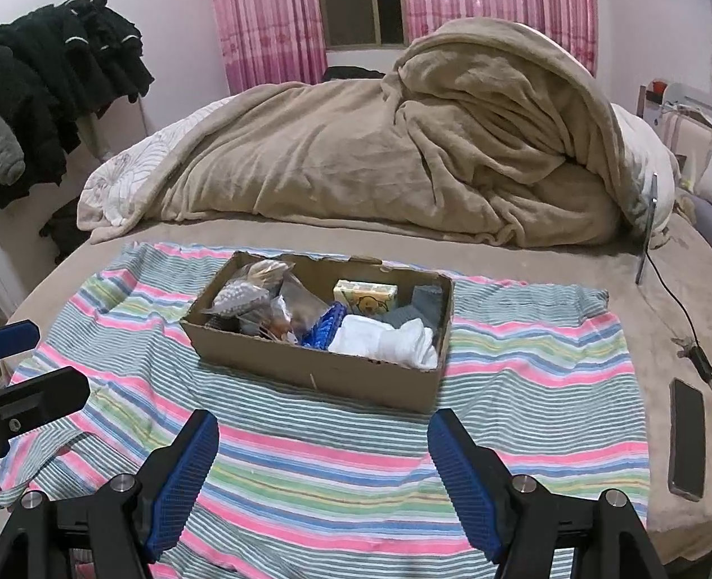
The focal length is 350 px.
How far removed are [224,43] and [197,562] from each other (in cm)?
334.7

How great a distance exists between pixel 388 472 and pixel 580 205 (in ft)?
1.819

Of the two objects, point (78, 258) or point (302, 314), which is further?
point (78, 258)

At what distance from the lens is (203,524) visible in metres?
0.222

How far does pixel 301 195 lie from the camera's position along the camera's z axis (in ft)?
1.976

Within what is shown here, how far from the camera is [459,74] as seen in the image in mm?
480

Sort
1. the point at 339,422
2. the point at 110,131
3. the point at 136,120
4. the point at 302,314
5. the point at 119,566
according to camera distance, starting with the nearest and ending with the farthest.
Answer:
the point at 119,566 < the point at 339,422 < the point at 302,314 < the point at 110,131 < the point at 136,120

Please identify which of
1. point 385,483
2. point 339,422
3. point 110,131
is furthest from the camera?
point 110,131

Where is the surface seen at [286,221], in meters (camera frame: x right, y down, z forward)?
(-0.129, -0.130, 0.641)

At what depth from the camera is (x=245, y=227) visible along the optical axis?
2.083 ft

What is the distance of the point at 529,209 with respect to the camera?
532mm

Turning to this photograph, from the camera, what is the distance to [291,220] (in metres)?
0.637

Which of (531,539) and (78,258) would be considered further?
(78,258)

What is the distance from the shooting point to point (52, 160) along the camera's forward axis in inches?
35.91

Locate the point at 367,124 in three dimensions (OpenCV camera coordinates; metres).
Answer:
(0.026, -0.307, 0.593)

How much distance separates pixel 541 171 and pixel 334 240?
384 mm

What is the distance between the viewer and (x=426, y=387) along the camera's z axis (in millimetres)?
266

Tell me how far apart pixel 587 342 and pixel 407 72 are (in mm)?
563

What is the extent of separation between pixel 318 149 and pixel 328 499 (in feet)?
1.767

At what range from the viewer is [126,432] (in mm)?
264

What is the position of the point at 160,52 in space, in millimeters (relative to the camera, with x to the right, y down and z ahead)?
(-1296, -1718, 1720)

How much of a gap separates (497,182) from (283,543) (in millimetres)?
587

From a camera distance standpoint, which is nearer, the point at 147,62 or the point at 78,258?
the point at 78,258
